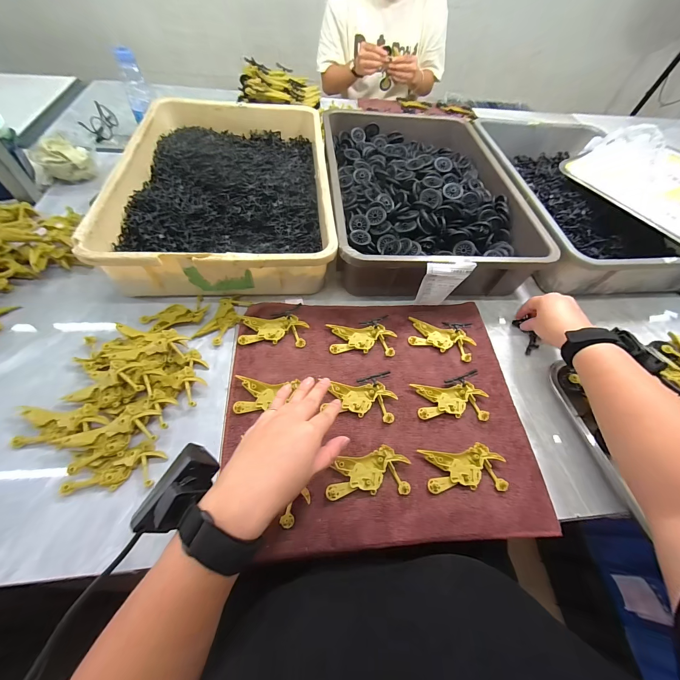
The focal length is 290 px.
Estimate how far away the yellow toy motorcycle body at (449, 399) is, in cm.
40.7
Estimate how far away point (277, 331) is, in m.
0.438
